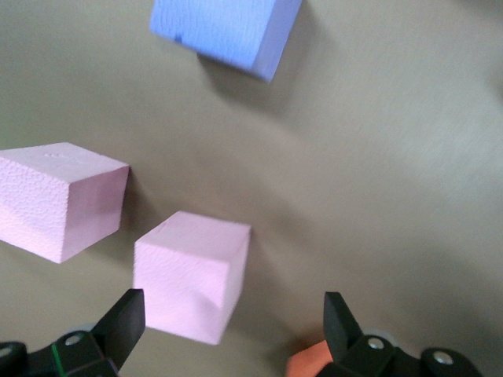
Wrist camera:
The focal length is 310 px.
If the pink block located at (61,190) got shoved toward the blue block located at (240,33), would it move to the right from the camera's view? yes
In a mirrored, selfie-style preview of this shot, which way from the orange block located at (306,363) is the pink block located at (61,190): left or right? right
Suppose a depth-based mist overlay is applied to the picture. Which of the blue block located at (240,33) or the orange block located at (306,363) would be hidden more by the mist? the orange block
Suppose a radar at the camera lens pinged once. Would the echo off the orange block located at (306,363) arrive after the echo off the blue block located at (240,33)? yes
